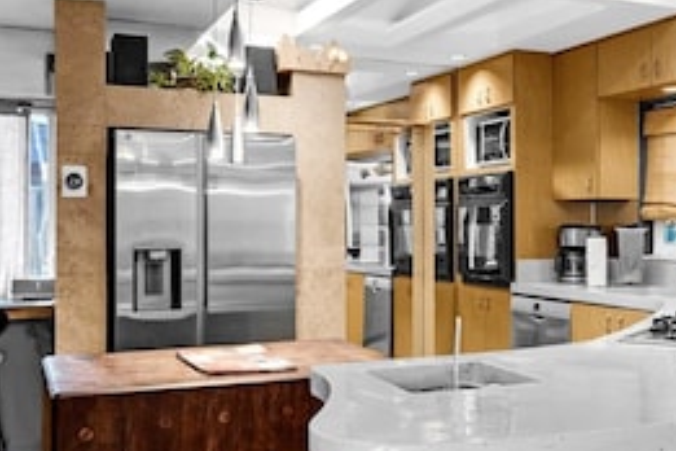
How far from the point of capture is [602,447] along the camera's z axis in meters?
1.47

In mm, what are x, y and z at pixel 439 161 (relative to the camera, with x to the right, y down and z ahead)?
(838, -512, 7188)

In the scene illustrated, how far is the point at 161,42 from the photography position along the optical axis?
5.32 meters

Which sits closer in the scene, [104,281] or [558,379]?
[558,379]

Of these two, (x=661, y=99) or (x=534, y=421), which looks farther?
(x=661, y=99)

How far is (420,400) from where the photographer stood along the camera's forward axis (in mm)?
1774

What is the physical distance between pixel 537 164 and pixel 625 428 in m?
4.75

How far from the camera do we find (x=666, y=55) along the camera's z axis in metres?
5.01

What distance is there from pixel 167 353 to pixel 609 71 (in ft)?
11.1

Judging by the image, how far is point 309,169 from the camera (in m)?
5.18

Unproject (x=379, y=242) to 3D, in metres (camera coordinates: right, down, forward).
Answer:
(0.44, 0.18, 9.02)

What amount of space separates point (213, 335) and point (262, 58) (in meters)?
1.64

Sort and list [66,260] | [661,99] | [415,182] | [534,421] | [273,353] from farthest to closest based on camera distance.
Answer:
[415,182] > [661,99] > [66,260] > [273,353] > [534,421]

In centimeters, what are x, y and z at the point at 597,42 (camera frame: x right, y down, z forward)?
(169, -119, 567)

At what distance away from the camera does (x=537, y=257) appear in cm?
605

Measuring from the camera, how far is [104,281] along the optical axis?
15.6 ft

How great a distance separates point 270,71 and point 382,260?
3927mm

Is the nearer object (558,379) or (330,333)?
(558,379)

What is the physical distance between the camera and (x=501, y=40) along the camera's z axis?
594 cm

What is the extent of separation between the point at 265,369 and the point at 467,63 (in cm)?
400

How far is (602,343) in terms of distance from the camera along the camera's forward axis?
8.77ft

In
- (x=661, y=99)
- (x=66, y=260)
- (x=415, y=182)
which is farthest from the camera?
(x=415, y=182)

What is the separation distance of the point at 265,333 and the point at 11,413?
4.99 feet
